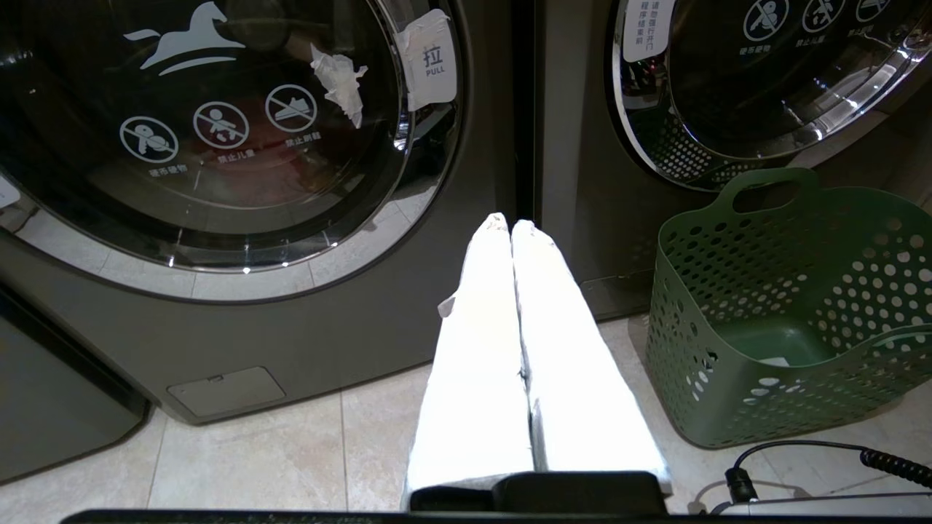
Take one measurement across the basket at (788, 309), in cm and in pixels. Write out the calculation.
Actual size ≈ 39.9 cm
Endpoints: (788, 168), (788, 436)
Size in the image = 436 - 168 = 268 px
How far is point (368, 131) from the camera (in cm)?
55.4
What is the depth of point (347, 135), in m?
0.55
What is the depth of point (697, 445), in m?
0.76
